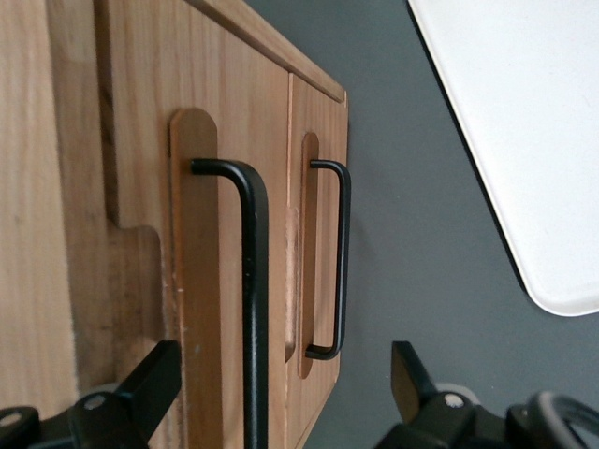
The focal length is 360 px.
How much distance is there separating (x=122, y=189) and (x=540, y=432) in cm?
14.3

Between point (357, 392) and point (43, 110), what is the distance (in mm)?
437

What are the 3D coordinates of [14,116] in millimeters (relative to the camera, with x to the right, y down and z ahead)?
(-88, -33, 109)

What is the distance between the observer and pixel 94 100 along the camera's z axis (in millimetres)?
118

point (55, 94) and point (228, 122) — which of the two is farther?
point (228, 122)

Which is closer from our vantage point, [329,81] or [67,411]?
[67,411]

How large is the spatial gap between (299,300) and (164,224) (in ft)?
0.538

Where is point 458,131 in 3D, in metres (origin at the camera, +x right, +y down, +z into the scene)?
(0.157, -0.095, 0.365)

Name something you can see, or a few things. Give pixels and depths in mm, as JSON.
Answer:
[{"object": "cream tray", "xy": [524, 123], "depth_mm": 342}]

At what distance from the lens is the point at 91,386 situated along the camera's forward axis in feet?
0.401

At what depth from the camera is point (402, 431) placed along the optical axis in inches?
3.09

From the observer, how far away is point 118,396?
0.348 feet

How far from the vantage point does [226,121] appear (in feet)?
0.610

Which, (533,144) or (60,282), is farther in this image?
(533,144)

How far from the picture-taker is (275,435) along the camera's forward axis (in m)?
0.267

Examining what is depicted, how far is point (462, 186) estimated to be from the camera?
14.50 inches

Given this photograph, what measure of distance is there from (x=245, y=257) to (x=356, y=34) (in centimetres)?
32.7

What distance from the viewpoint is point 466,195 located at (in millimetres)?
368
